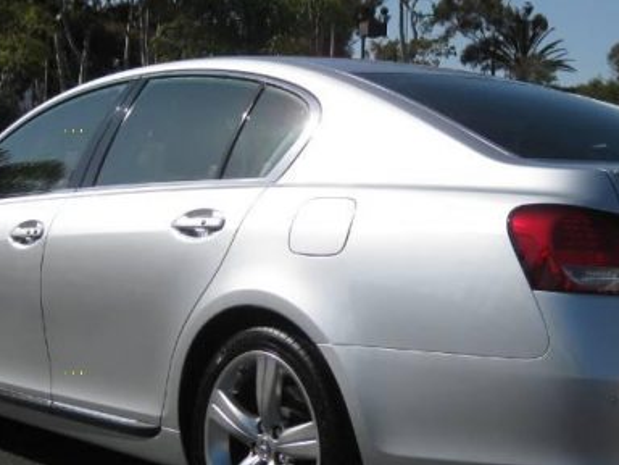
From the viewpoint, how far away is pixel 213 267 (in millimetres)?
3799

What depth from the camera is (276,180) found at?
3821 mm

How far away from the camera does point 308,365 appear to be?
11.3ft

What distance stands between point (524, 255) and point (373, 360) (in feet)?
1.63

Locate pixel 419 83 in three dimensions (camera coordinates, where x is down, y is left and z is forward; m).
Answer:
(-0.48, -0.36, 4.10)

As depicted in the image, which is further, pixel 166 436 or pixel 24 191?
pixel 24 191

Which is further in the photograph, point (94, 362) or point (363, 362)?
point (94, 362)

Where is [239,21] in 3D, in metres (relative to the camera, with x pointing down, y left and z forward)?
(-5.45, 1.80, 33.36)

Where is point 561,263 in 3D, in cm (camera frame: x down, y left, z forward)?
(8, -62, 307)

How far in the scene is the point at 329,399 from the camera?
3.41 m

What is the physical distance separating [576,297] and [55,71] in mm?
46852

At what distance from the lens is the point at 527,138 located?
12.1 feet

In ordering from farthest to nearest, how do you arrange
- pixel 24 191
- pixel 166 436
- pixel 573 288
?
pixel 24 191, pixel 166 436, pixel 573 288

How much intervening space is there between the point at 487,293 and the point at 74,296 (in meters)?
1.72

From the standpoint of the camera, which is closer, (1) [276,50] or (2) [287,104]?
(2) [287,104]

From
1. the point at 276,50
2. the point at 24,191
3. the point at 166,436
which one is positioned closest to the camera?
the point at 166,436

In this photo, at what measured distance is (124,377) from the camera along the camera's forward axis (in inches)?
162

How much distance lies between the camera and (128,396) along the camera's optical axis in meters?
4.11

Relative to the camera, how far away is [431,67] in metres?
4.63

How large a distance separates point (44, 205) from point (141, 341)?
2.87 ft

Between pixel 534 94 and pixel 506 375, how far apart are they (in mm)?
1518

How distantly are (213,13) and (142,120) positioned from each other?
29.7 meters

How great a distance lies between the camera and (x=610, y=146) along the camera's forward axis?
3.80 meters
